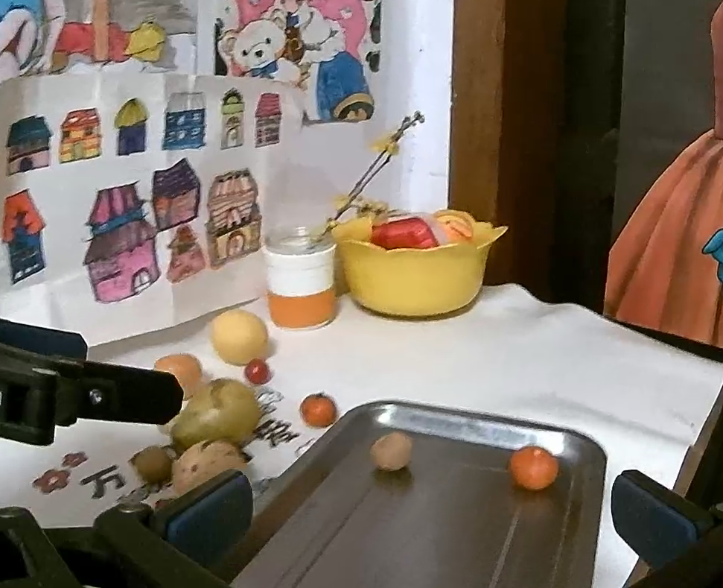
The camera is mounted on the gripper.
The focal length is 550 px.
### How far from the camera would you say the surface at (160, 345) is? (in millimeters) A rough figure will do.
581 millimeters

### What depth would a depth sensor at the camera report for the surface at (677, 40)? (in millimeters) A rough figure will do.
698 millimeters

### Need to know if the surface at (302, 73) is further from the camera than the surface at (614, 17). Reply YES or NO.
NO

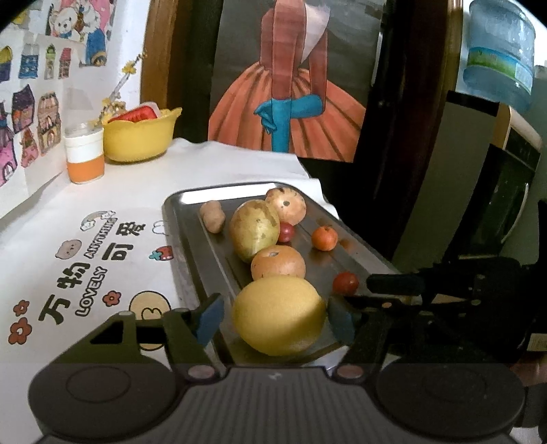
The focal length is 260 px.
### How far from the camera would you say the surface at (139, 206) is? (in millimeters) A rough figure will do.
330 millimeters

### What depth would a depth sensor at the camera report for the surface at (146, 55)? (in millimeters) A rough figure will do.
472 millimeters

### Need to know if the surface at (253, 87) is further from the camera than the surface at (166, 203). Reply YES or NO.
YES

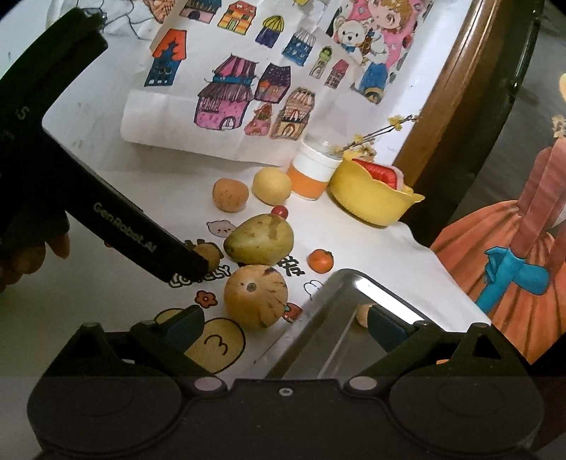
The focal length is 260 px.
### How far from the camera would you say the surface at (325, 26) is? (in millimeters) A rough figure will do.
322 millimeters

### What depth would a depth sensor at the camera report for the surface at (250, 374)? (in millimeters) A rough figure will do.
168 millimeters

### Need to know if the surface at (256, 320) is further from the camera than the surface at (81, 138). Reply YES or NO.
NO

